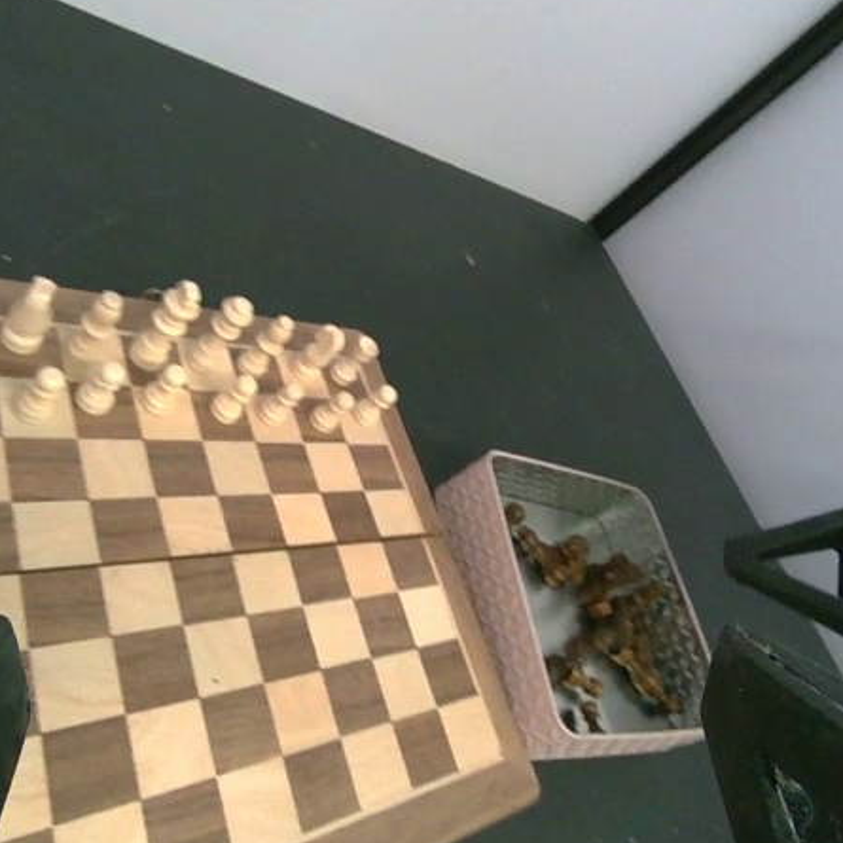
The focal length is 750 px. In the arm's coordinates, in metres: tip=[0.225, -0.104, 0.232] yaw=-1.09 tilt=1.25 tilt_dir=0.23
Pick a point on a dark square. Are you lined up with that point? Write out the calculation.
Dark square: pixel (88, 760)
Going straight down, the gripper lands: below the picture
Gap right in the picture ~ 0.025 m
Gap up in the picture ~ 0.040 m
Picture right, in the arm's axes = (cos(yaw), sin(yaw)) = (cos(-1.09), sin(-1.09)) = (0.462, -0.887)
Picture up, in the arm's axes = (-sin(yaw), cos(yaw)) = (0.887, 0.462)
Move = gap right * picture right + gap up * picture up = 0.025 * (0.462, -0.887) + 0.040 * (0.887, 0.462) = (0.047, -0.004) m
New position = tip + move = (0.225, -0.104) + (0.047, -0.004) = (0.272, -0.108) m
Length of the move = sqrt(0.047**2 + (-0.004)**2) = 0.047 m
Lined up (within 0.02 m)? 0.047 >= 0.02, so no
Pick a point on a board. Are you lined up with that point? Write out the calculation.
Board: pixel (266, 686)
Going straight down, the gripper lands: below the picture
Gap right in the picture ~ 0.091 m
Gap up in the picture ~ 0.082 m
Picture right, in the arm's axes = (cos(yaw), sin(yaw)) = (cos(-1.09), sin(-1.09)) = (0.462, -0.887)
Picture up, in the arm's axes = (-sin(yaw), cos(yaw)) = (0.887, 0.462)
Move = gap right * picture right + gap up * picture up = 0.091 * (0.462, -0.887) + 0.082 * (0.887, 0.462) = (0.115, -0.043) m
New position = tip + move = (0.225, -0.104) + (0.115, -0.043) = (0.340, -0.147) m
Length of the move = sqrt(0.115**2 + (-0.043)**2) = 0.123 m
Lined up (within 0.02 m)? 0.123 >= 0.02, so no
